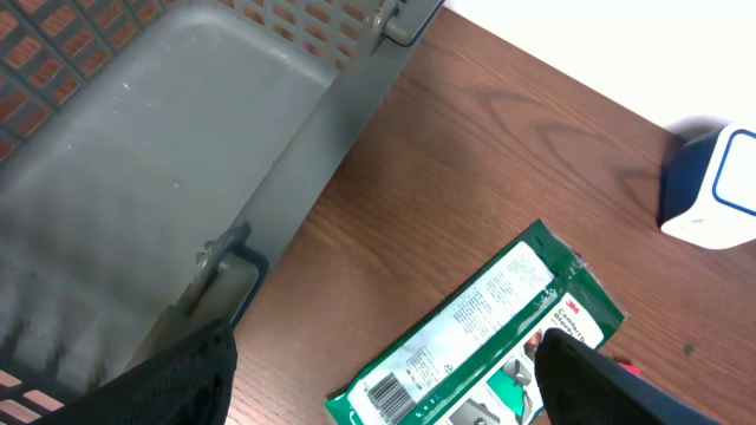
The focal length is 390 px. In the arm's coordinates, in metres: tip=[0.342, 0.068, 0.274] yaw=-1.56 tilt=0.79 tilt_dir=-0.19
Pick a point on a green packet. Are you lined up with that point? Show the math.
Green packet: at (453, 377)
Spot straight below the gripper: (319, 340)
Gap right in the picture ≈ 0.125 m
Gap up in the picture ≈ -0.032 m
Picture right, in the arm's axes = (cos(yaw), sin(yaw)) = (cos(-1.56), sin(-1.56)) = (0.011, -1.000)
Picture up, in the arm's axes = (-sin(yaw), cos(yaw)) = (1.000, 0.011)
Move = gap right × picture right + gap up × picture up = 0.125 × (0.011, -1.000) + (-0.032) × (1.000, 0.011) = (-0.031, -0.125) m
New position = tip + move = (0.342, 0.068) + (-0.031, -0.125) = (0.311, -0.057) m
Length of the move = √((-0.031)² + (-0.125)²) = 0.129 m
Lined up (within 0.02 m)? 0.129 ≥ 0.02, so no
